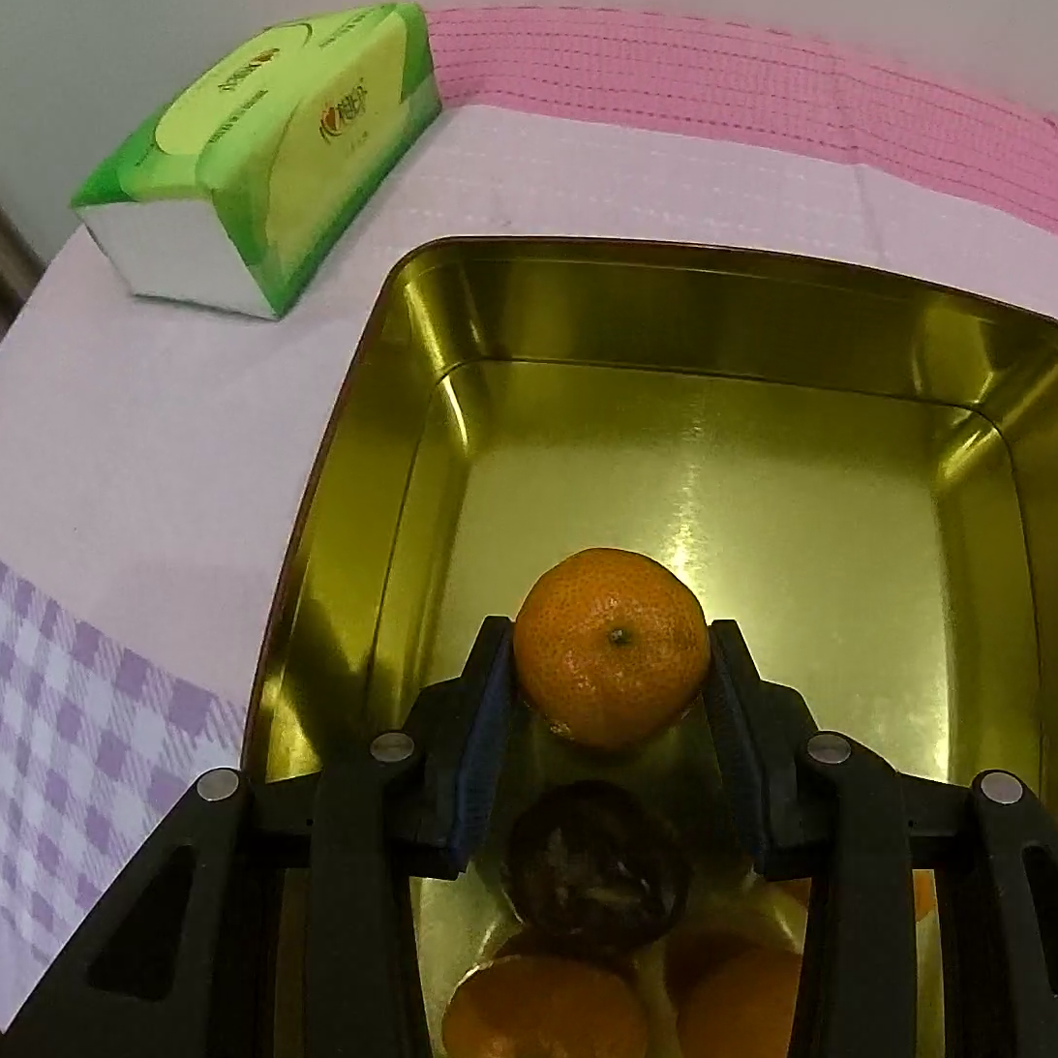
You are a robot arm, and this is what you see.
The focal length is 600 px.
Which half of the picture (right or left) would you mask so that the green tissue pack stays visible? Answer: right
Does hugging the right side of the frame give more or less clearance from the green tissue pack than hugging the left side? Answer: more
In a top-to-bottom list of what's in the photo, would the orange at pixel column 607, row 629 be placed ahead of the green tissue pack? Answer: no
